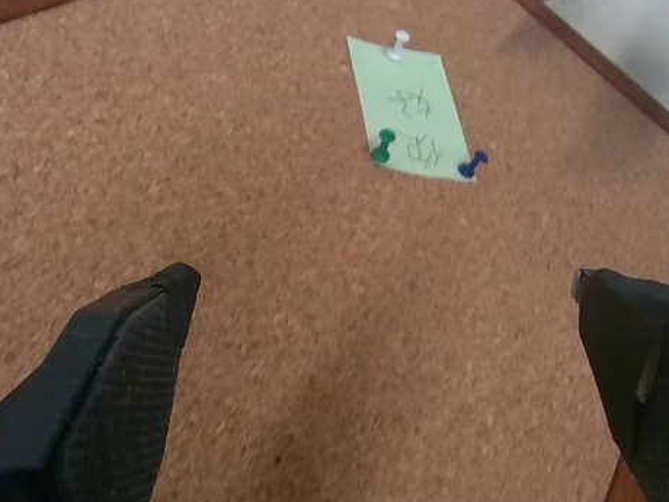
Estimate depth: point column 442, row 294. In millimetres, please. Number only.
211
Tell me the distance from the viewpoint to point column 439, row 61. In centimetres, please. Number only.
28.4
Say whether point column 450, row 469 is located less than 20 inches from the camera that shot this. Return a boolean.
true
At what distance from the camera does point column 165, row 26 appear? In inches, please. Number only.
8.8
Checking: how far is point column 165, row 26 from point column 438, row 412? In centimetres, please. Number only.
17.8
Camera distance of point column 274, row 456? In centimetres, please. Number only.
16.0
